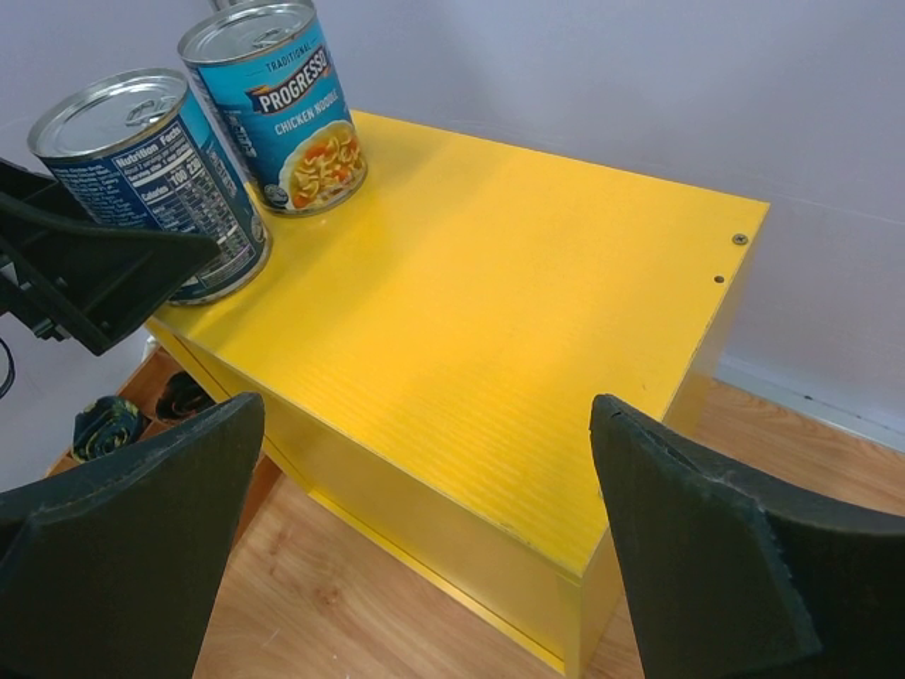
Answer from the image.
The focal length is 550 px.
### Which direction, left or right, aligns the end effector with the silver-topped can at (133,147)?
My answer: left.

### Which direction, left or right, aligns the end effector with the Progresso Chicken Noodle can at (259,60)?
From what I can see, left.

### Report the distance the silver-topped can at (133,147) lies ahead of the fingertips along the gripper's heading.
16.1 cm ahead.

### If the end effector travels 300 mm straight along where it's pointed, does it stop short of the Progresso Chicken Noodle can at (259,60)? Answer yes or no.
no

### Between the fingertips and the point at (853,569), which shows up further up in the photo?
In the photo, the fingertips appear further up.

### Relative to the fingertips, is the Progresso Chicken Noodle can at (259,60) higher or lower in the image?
The Progresso Chicken Noodle can at (259,60) is higher in the image.

